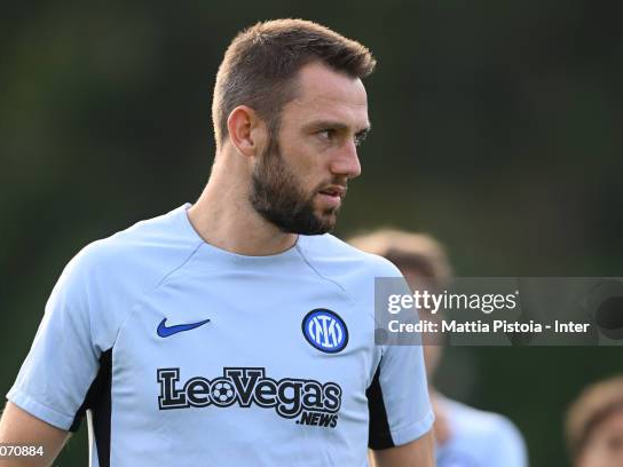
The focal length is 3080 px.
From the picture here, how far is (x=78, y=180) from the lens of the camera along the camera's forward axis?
32.4m

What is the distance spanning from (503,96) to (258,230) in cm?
2802

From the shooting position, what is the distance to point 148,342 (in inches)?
299

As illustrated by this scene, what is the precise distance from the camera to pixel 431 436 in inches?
322

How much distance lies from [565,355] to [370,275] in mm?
19294

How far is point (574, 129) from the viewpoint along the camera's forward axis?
35875 millimetres

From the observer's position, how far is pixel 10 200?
104 ft

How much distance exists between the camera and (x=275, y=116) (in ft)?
26.2

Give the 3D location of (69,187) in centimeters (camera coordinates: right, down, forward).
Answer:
(-252, -48, 3212)

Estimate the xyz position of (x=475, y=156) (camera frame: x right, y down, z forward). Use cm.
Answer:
(187, -88, 3509)

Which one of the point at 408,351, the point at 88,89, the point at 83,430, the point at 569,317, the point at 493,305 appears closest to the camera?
the point at 408,351

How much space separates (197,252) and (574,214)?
26.9 metres

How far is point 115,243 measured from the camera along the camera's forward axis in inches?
313

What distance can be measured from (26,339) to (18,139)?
470 centimetres

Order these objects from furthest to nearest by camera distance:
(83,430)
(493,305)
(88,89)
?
(88,89), (83,430), (493,305)

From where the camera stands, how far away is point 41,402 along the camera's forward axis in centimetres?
760

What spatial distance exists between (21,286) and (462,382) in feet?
19.4

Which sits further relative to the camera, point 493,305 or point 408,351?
point 493,305

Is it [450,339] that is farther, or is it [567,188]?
[567,188]

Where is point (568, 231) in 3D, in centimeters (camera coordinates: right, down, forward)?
(286, -2, 3434)

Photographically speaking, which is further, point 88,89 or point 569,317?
point 88,89

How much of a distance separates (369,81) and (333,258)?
2550 centimetres

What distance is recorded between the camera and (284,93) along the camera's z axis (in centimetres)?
798
